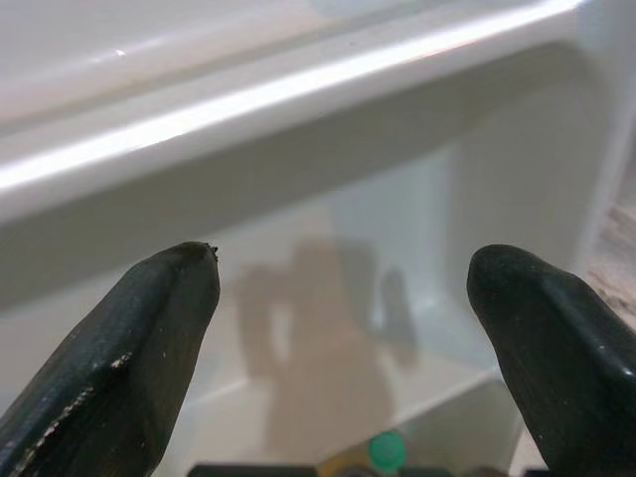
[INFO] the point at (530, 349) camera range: 77mm.
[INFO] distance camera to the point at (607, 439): 59mm.
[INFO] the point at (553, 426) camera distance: 72mm.
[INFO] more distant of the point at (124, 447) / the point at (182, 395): The point at (182, 395).
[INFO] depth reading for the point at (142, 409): 64mm.
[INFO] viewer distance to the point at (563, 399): 68mm.
